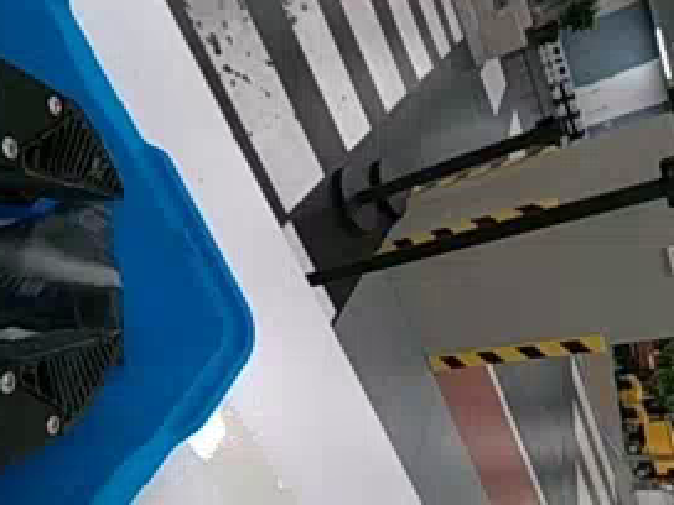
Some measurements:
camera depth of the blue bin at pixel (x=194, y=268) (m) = 0.28
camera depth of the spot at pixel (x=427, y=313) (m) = 2.63
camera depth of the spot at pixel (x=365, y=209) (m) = 2.56
